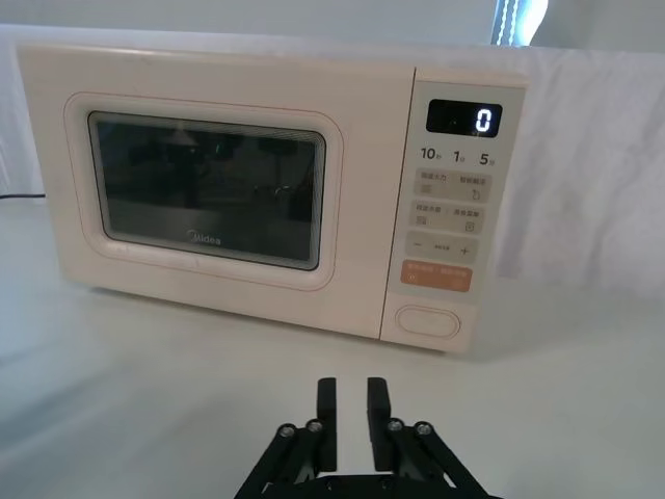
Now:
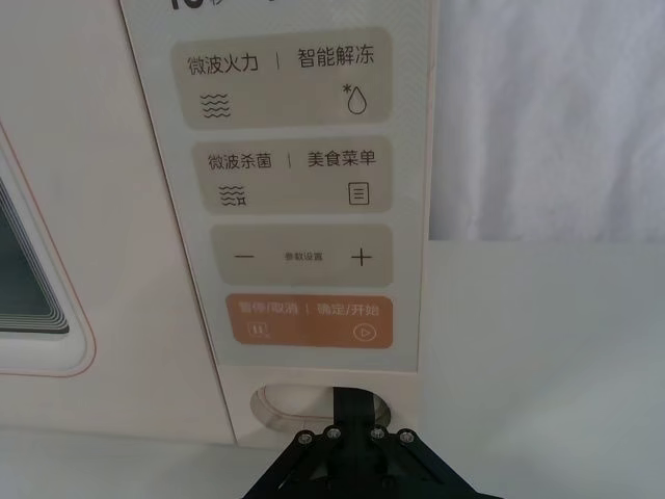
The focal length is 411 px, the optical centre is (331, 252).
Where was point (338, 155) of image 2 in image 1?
[465, 212]
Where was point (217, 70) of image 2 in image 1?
[431, 177]
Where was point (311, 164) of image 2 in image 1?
[454, 213]
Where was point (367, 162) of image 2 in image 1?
[475, 216]
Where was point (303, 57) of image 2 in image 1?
[462, 179]
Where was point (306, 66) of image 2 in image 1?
[462, 182]
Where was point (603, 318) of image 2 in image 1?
[567, 323]
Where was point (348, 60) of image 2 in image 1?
[476, 182]
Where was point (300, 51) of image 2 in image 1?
[461, 177]
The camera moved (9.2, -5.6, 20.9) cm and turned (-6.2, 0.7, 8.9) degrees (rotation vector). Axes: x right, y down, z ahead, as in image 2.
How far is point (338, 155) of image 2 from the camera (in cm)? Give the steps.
Match in image 1: (465, 212)
Lens distortion: small
With the camera's turn undone = (465, 212) rotated by (6.2, -0.7, -8.9) degrees = (451, 147)
Parallax in x = 451 - 338 = 113 px
Pixels from centre = 451 - 331 = 120 px
Depth = (focal length × move right - pixels from centre × move ahead) / parallax = (411 × 9.2 - 120 × 20.9) / 113 = (3781.2 - 2508) / 113 = 1273.2 / 113 = 11.3 cm
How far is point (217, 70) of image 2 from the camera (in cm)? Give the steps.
Match in image 1: (431, 177)
Lens distortion: small
With the camera's turn undone = (431, 177) rotated by (6.2, -0.7, -8.9) degrees = (412, 116)
Parallax in x = 412 - 217 = 195 px
Pixels from centre = 412 - 331 = 81 px
Depth = (focal length × move right - pixels from centre × move ahead) / parallax = (411 × 9.2 - 81 × 20.9) / 195 = (3781.2 - 1692.9) / 195 = 2088.3 / 195 = 10.7 cm
